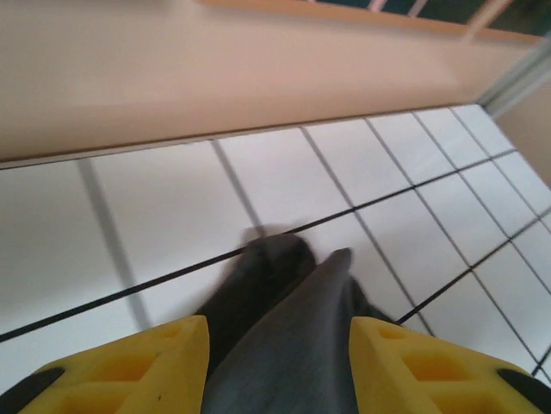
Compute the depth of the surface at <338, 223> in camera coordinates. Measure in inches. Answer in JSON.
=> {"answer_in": 11.6}
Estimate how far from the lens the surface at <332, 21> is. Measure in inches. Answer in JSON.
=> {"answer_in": 10.1}
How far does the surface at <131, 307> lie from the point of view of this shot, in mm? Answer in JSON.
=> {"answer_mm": 194}
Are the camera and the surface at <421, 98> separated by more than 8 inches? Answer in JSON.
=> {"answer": true}
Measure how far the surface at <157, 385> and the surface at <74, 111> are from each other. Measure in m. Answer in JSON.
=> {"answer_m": 0.202}
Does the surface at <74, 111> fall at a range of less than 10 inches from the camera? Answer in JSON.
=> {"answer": true}
